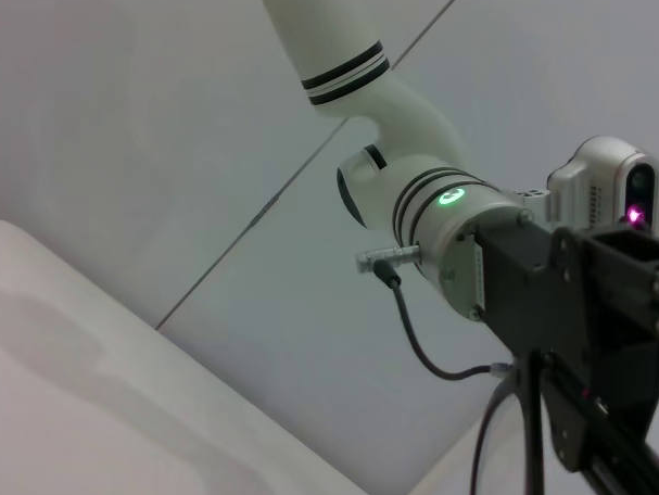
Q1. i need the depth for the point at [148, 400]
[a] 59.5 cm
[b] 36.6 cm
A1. [a]

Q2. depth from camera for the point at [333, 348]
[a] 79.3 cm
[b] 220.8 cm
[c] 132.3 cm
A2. [a]

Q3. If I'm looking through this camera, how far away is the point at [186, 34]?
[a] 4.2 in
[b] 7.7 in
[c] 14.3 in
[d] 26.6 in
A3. [d]

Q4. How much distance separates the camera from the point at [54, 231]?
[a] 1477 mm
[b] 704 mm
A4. [b]

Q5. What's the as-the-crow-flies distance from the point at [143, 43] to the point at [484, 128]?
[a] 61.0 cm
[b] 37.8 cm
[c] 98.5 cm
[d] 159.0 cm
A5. [b]

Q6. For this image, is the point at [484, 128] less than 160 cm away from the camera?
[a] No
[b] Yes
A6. [b]

